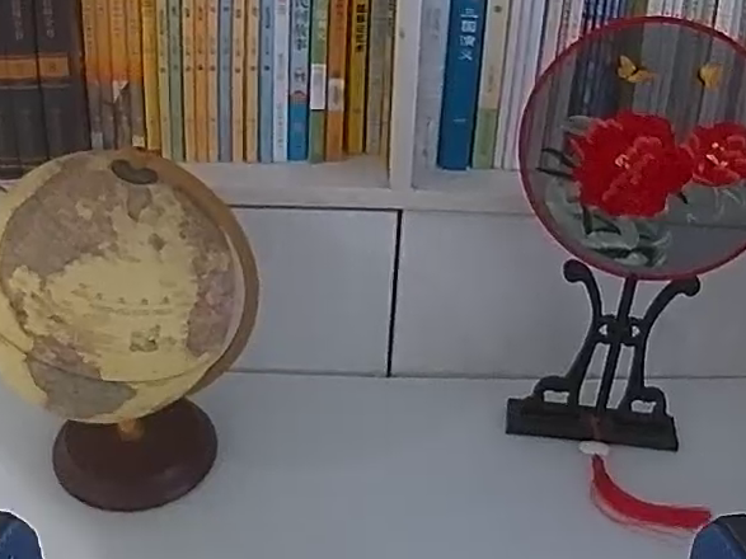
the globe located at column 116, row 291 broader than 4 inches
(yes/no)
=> yes
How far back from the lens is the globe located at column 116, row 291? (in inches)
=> About 17.4 inches from the camera.
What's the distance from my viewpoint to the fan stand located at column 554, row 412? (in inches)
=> 25.4 inches or so.
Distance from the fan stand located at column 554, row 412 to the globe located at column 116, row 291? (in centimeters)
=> 38.4 centimeters or so.
